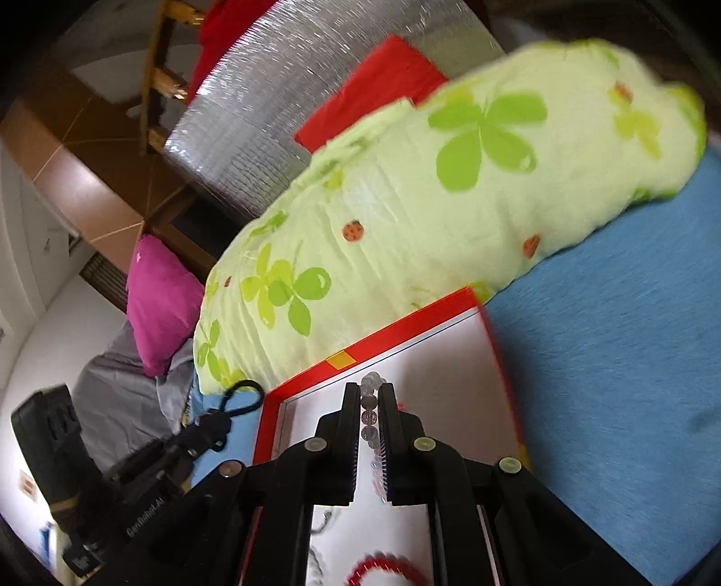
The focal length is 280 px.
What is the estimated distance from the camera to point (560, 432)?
0.119m

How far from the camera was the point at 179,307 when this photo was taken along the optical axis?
653mm

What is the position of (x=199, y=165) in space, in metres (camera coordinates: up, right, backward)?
(0.515, -0.558, -0.703)

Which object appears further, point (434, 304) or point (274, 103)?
point (274, 103)

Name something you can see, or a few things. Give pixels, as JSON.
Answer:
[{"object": "clear beaded bracelet", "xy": [368, 417]}, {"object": "red beaded bracelet", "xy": [388, 565]}]

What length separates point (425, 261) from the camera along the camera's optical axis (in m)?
0.200

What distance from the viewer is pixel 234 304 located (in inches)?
13.62

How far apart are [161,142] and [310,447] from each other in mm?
1178

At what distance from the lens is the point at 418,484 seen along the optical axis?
2.55 inches

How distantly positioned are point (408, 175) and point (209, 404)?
609mm

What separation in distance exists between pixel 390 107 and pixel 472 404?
19.38 inches

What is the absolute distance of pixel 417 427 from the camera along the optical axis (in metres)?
0.091

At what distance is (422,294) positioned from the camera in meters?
0.216

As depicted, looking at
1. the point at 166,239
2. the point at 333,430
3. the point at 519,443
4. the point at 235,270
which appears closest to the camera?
the point at 333,430

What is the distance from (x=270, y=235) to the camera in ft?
1.113

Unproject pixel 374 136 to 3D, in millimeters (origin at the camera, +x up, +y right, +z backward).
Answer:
(321, 16, -414)

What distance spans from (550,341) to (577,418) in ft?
0.185

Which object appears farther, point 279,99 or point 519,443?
point 279,99
